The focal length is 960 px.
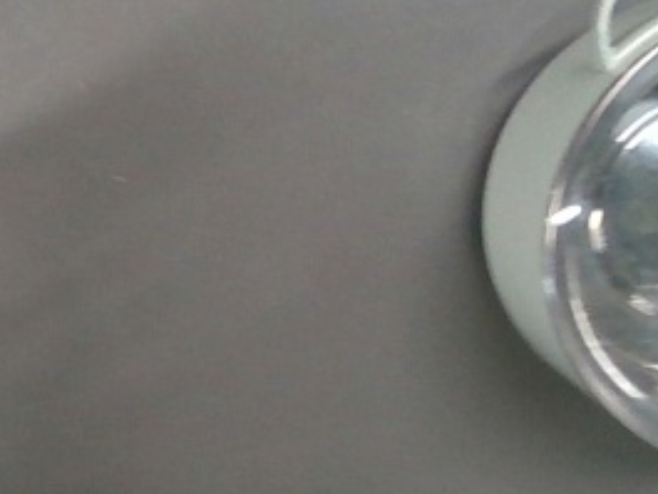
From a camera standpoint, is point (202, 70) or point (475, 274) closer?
point (202, 70)

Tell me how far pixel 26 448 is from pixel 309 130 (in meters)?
0.28

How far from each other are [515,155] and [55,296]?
0.29m

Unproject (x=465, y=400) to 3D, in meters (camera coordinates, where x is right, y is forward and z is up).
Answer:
(0.085, 0.648, -0.100)

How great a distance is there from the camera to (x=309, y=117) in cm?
60.2

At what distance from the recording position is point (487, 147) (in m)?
0.62

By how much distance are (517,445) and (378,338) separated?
116 millimetres

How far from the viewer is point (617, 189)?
1.997 feet

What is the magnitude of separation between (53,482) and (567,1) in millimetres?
448

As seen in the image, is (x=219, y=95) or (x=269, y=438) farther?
(x=269, y=438)

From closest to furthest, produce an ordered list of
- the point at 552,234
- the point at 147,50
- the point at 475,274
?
the point at 552,234 < the point at 147,50 < the point at 475,274

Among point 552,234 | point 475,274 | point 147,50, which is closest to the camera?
point 552,234

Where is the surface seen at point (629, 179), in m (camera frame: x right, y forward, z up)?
(0.174, 0.610, 0.040)

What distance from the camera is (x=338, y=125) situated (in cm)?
60.5

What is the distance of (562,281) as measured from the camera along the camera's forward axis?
0.51m

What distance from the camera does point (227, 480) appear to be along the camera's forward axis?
64.3 cm

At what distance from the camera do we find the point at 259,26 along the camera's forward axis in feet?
1.93

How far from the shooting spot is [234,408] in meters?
0.63

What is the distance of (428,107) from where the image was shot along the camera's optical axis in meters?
0.61

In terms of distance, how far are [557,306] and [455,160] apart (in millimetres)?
141

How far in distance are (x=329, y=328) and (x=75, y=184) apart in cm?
18.7

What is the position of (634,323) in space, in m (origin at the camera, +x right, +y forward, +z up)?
(0.175, 0.606, -0.045)

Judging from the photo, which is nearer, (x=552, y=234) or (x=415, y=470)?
(x=552, y=234)
